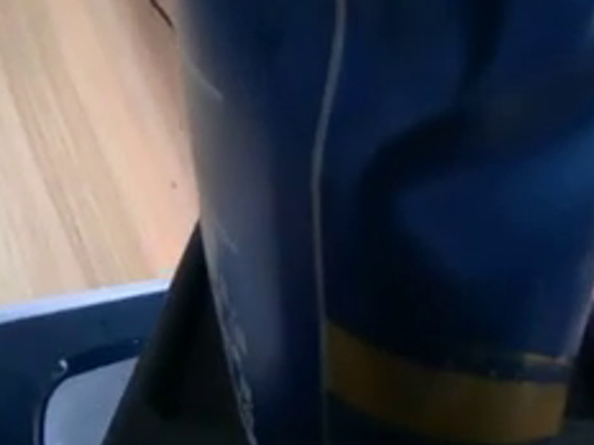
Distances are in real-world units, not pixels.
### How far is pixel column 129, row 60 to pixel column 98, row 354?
~27 cm

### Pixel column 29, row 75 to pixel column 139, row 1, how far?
~15 cm

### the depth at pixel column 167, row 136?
~40 cm

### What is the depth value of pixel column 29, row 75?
~31 cm

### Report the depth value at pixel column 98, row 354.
~15 cm

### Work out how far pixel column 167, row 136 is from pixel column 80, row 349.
~26 cm

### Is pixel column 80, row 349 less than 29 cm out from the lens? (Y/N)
Y

